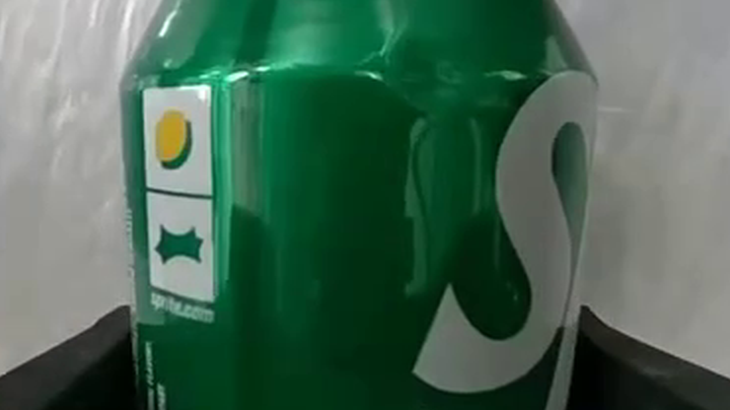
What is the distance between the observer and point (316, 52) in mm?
67

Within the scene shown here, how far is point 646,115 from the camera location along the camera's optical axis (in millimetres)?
131

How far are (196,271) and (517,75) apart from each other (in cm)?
4.2

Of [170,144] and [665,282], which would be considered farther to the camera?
[665,282]

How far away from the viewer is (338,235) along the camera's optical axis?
6.9 centimetres

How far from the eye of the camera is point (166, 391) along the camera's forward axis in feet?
0.25

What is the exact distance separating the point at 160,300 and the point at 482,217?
4.0cm

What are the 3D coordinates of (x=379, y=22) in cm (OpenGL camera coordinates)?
(0.1, 1.9, -6.8)

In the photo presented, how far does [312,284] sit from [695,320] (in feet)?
0.34

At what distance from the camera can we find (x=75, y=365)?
3.06 inches

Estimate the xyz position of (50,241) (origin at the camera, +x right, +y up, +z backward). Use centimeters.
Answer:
(-6.8, -0.8, -13.2)

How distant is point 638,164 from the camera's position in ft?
0.43

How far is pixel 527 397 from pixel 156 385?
0.05m

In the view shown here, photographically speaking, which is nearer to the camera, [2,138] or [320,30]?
[320,30]

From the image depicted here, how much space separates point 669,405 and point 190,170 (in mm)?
63

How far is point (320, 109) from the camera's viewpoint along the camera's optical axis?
2.62 inches

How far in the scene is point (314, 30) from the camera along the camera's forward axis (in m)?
0.07

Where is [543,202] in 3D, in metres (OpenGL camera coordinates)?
(0.020, 0.000, -0.076)

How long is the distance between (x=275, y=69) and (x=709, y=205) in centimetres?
10.4

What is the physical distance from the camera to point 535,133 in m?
0.07

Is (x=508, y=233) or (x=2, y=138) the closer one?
(x=508, y=233)
